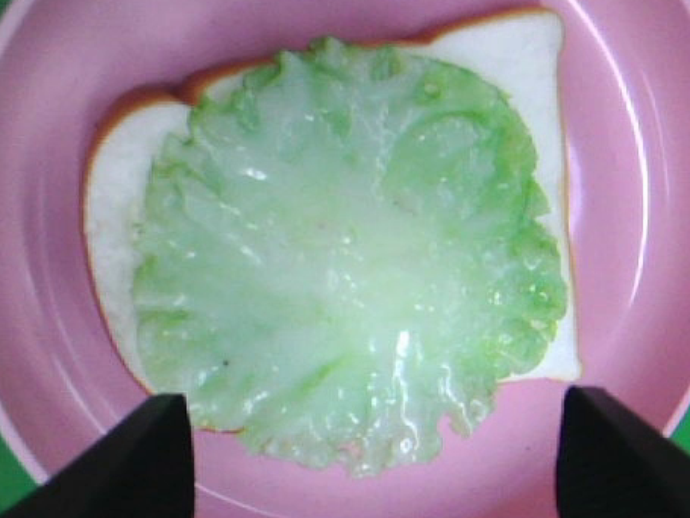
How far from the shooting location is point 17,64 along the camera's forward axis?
169 mm

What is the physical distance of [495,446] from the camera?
0.241 metres

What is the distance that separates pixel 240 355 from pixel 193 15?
0.087m

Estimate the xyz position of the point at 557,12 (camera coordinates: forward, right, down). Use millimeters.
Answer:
(198, 57, -66)

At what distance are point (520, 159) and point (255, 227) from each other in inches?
2.83

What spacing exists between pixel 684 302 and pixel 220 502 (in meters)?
0.151

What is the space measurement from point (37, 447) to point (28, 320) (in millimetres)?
31

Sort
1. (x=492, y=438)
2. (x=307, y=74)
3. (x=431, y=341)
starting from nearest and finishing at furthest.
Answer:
(x=307, y=74)
(x=431, y=341)
(x=492, y=438)

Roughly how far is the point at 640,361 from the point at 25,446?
17.7 cm

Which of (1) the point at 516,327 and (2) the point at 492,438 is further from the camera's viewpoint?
(2) the point at 492,438

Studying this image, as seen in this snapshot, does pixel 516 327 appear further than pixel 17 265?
Yes

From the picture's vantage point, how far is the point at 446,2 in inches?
7.88

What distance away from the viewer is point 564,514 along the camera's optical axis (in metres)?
0.118

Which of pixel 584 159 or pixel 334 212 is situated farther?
pixel 584 159

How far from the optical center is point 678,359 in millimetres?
227

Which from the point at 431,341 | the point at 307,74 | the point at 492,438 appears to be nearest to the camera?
the point at 307,74

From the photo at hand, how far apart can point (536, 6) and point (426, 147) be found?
0.050 m

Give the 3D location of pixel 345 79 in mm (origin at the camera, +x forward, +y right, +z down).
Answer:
(183, 0, -44)

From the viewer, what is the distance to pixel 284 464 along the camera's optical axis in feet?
0.743

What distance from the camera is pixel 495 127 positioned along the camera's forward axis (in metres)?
0.193

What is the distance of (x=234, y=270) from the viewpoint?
0.192m

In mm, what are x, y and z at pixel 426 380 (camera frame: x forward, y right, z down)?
(210, 23, 34)

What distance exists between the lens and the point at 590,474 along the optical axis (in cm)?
10.6
